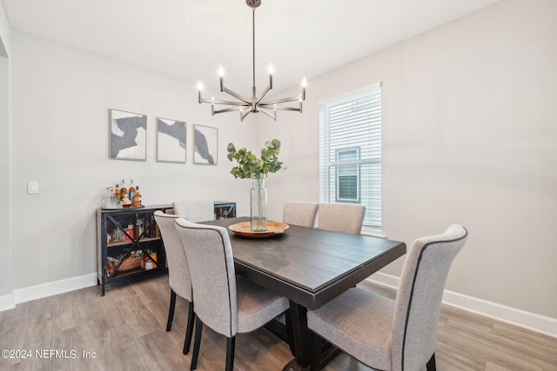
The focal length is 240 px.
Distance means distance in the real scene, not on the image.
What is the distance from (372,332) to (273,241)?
2.71 feet

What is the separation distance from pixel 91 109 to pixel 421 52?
361 centimetres

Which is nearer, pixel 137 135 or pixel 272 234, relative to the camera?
pixel 272 234

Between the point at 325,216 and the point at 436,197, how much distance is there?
1.10m

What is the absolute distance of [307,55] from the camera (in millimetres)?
2818

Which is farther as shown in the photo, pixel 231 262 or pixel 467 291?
pixel 467 291

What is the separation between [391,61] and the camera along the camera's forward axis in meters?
2.67

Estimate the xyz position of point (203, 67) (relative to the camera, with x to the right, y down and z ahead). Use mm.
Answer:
(-956, -1502, 3076)

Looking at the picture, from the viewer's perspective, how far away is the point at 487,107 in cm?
209

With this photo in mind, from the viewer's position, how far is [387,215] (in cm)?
273

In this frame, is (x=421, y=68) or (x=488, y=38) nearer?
(x=488, y=38)

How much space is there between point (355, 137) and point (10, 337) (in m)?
3.62

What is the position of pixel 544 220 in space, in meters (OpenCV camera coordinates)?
(2.05, 0.27, 1.87)

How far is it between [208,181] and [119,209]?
1.31 m

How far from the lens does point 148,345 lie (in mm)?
1695

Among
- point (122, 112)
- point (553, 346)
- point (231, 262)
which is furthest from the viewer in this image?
point (122, 112)

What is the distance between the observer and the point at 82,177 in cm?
269

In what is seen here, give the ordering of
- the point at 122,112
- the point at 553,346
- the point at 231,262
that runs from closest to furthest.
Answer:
the point at 231,262 → the point at 553,346 → the point at 122,112

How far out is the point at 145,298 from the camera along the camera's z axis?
240 centimetres

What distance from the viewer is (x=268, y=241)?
5.69 feet

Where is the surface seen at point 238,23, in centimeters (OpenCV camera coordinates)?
(-37, -149, 224)

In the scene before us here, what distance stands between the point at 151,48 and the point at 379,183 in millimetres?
2966

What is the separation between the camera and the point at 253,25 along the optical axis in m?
2.07
